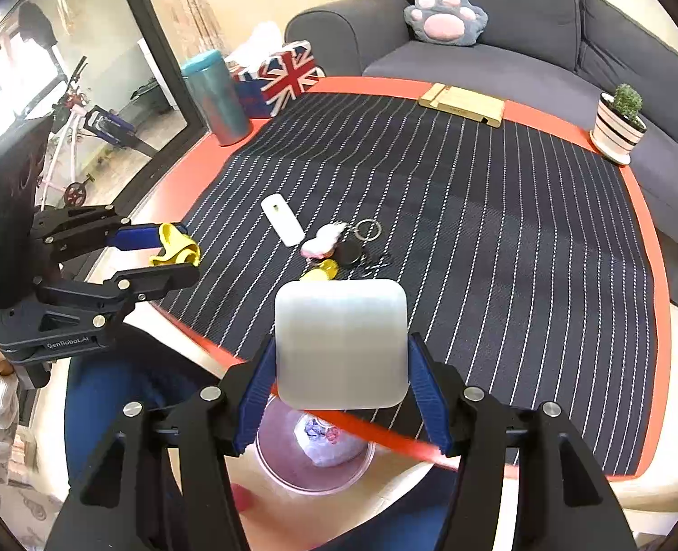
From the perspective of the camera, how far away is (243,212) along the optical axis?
0.30 m

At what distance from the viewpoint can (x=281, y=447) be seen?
485mm

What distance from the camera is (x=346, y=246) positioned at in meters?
0.24

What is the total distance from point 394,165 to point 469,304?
17.5cm

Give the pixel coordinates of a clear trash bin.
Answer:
(314, 448)

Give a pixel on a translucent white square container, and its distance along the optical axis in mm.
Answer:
[340, 342], 113 mm

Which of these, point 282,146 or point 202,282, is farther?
point 282,146

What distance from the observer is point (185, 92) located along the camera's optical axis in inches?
47.13

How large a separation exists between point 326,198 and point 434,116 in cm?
21.8

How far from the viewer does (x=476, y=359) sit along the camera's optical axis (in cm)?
18.3

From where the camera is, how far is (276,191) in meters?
0.31

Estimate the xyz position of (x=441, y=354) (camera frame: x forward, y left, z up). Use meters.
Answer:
(0.190, -0.075, -0.058)

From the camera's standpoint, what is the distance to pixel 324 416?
0.18 meters

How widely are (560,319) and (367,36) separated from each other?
0.77 meters

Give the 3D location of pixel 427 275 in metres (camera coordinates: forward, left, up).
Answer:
(0.224, -0.073, 0.000)

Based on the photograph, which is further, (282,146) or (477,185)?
(282,146)

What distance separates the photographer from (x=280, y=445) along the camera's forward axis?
488 millimetres

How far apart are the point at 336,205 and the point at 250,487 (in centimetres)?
69.4

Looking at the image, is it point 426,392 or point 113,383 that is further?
point 113,383
